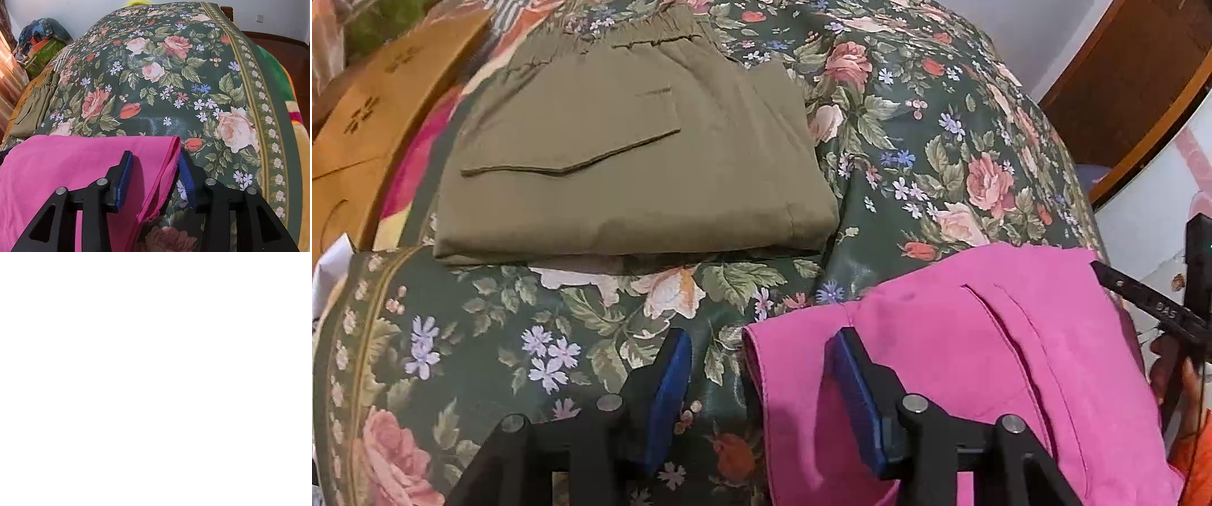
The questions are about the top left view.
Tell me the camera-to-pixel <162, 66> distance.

0.197 m

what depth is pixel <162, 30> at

0.227 m

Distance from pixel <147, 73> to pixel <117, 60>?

0.064 m

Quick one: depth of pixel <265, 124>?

0.131 m

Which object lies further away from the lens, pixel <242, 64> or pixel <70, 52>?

Pixel <70, 52>

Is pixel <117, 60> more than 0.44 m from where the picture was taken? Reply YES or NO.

NO

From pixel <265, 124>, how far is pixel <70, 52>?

0.715 m

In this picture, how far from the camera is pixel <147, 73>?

0.197 m

